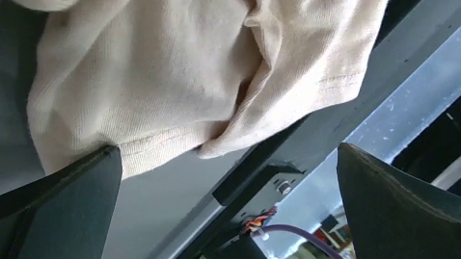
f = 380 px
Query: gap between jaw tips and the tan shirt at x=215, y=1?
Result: 0.064 m
